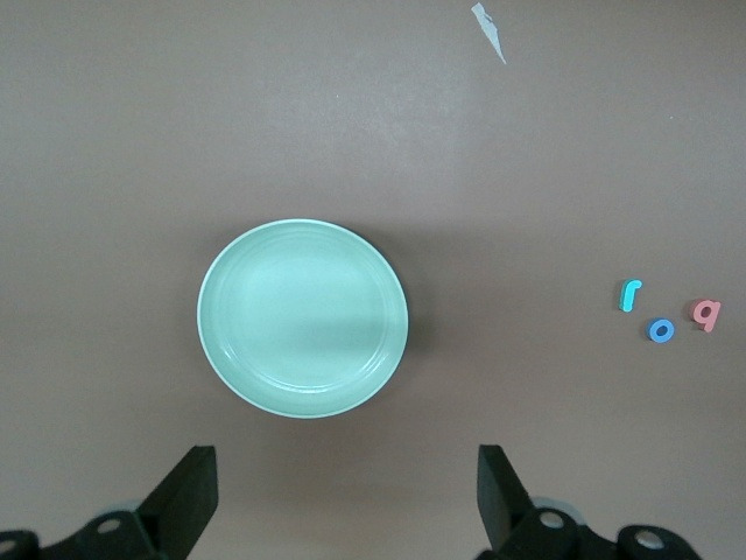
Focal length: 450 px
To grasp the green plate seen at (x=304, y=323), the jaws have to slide left.
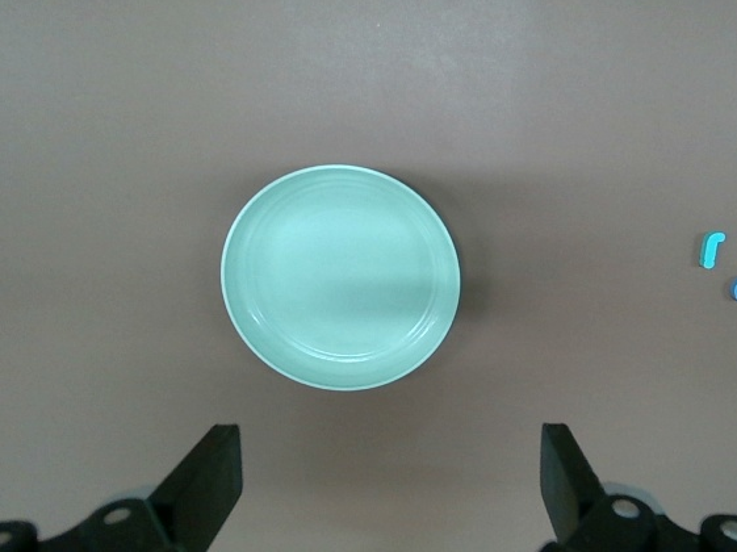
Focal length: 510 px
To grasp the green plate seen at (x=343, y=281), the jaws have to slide left.
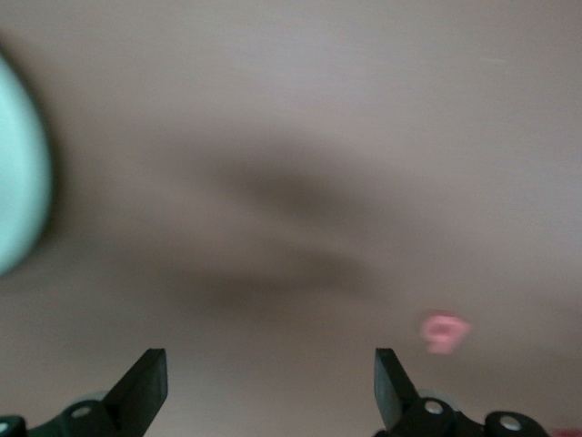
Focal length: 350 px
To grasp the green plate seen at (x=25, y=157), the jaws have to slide left.
